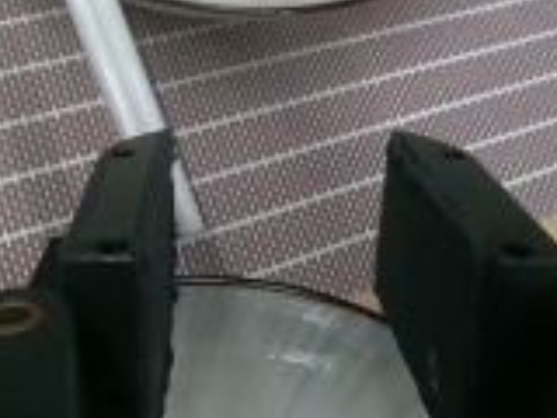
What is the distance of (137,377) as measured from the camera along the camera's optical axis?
0.255ft

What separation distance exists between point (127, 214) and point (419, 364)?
0.129 ft

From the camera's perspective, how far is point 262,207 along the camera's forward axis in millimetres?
184

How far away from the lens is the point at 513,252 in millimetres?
79

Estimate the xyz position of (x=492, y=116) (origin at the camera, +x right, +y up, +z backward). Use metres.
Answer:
(0.059, 0.026, -0.217)

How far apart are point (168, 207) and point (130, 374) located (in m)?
0.034

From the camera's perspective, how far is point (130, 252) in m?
0.075

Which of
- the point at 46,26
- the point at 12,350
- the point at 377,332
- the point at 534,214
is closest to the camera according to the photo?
the point at 12,350

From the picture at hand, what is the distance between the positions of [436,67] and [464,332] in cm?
14.5

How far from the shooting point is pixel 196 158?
182mm

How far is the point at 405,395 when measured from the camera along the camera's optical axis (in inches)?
5.89

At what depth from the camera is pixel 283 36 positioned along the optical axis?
0.656 ft

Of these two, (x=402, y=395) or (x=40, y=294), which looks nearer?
(x=40, y=294)

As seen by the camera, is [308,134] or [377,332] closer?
[377,332]

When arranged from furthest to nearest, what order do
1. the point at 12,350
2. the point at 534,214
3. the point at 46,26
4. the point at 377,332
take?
the point at 534,214
the point at 46,26
the point at 377,332
the point at 12,350

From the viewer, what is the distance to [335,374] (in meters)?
0.148

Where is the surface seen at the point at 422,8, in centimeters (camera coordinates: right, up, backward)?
(4.1, 5.8, -21.8)

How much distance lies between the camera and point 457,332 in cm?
8.2

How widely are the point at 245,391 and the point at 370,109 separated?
89 millimetres

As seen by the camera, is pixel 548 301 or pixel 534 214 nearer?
pixel 548 301

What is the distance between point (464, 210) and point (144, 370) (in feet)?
0.127

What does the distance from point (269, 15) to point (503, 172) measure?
0.087m

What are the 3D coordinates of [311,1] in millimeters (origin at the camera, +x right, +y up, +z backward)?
(7, 48, -174)
